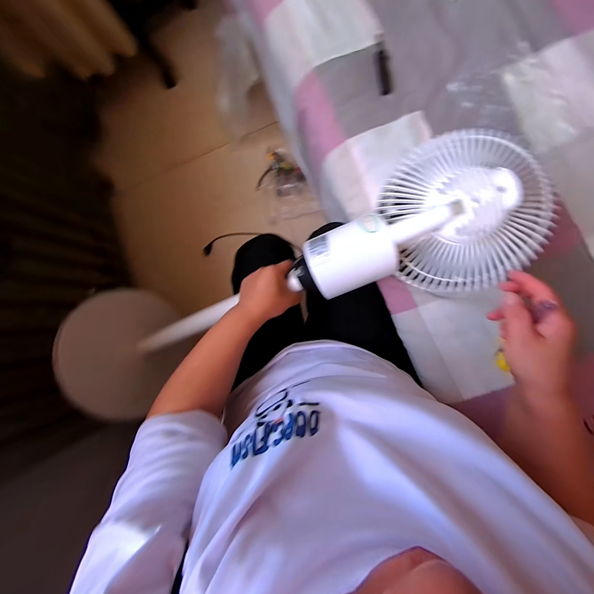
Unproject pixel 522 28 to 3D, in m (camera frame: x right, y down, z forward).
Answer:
(0.401, -0.479, 0.453)

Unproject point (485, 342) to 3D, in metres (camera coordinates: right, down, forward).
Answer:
(0.312, 0.076, 0.422)

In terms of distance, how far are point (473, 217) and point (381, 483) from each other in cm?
30.3

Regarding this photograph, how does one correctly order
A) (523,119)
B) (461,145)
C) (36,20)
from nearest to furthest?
1. (461,145)
2. (523,119)
3. (36,20)

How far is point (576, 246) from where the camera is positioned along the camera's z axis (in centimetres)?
42.7

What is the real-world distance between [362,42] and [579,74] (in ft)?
1.238

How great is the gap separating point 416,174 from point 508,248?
152 mm

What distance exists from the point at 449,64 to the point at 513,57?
0.343 ft

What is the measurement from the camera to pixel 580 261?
42.8 centimetres

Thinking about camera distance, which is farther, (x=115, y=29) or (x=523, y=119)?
(x=115, y=29)

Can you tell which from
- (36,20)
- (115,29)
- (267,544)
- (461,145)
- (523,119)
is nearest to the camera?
(267,544)

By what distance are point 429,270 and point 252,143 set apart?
0.848 metres

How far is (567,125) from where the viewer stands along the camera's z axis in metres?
0.429

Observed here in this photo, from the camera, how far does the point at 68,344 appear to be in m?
0.430

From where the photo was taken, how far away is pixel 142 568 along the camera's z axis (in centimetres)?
15.0

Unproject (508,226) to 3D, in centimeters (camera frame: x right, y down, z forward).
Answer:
(26.3, -8.8, 31.7)

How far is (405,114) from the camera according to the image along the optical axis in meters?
0.471

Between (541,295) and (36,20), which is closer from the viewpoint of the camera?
(541,295)

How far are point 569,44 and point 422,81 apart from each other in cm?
24.6

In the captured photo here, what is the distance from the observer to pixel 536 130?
43.5cm

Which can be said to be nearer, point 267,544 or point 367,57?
point 267,544

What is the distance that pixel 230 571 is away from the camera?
0.479 ft

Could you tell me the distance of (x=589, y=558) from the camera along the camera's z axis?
6.43 inches
